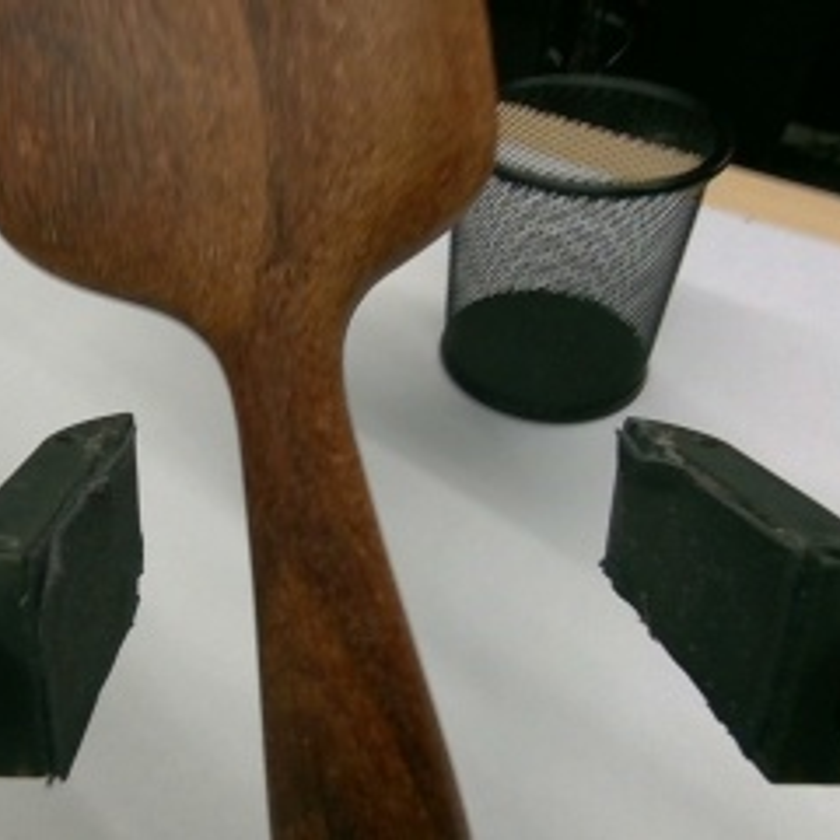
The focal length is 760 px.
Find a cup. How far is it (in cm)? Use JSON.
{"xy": [572, 236], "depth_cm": 23.2}
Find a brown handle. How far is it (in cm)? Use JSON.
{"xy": [358, 778], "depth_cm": 10.5}
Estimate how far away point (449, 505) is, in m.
0.259
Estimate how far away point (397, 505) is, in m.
0.260
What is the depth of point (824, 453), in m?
0.269
